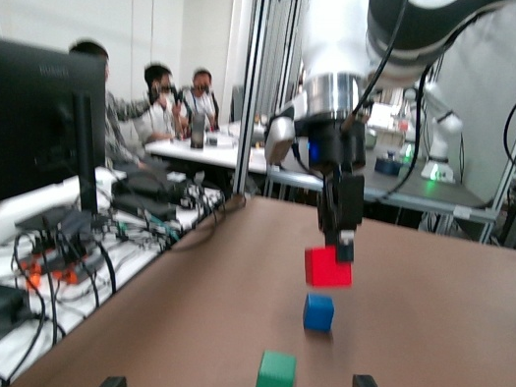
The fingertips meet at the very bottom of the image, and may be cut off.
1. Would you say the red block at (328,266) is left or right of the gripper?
Right, judging by the image.
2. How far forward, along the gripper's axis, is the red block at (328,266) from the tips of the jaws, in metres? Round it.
Roughly 0.33 metres.
